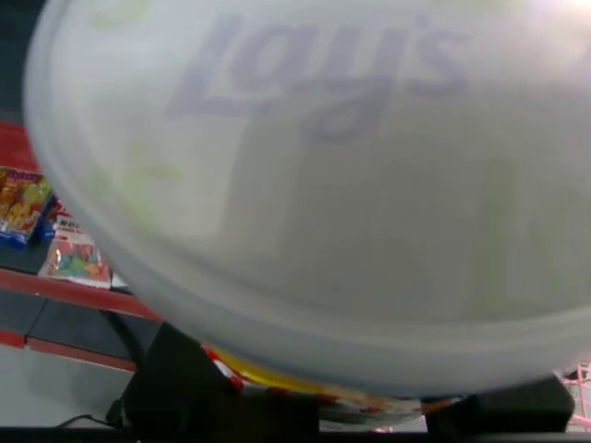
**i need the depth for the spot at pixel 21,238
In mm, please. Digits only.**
698

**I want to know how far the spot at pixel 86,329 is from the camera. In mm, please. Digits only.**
1039

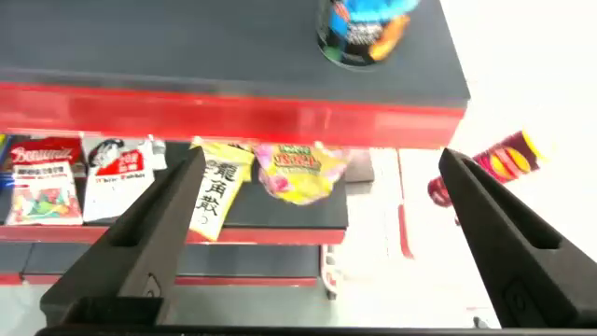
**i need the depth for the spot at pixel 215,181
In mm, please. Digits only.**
607

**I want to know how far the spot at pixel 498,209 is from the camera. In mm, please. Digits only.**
86

